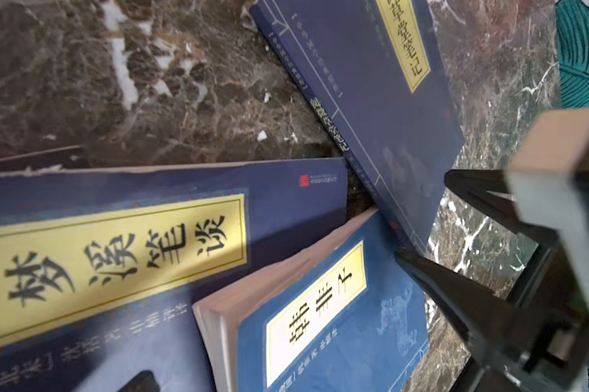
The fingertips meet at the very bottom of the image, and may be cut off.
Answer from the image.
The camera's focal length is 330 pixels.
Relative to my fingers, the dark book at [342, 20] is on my right.
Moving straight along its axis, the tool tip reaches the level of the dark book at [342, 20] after 16.0 centimeters.
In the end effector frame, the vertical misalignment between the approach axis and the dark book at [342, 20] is 9.1 centimeters up.
